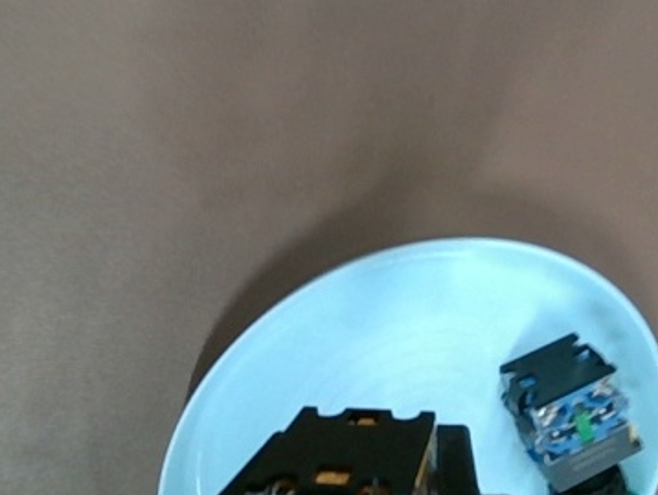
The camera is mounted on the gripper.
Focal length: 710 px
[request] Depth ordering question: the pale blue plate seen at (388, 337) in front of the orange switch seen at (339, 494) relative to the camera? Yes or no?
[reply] No.
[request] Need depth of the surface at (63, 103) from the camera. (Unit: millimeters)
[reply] Approximately 203mm.
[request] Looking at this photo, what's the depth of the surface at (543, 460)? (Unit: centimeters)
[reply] Somewhere near 24.3cm.
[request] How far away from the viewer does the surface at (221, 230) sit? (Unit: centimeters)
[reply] 22.3cm from the camera.
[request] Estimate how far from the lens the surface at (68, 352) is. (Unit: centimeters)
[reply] The camera is 23.0cm from the surface at (68, 352).
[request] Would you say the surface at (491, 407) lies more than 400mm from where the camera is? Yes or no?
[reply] No.
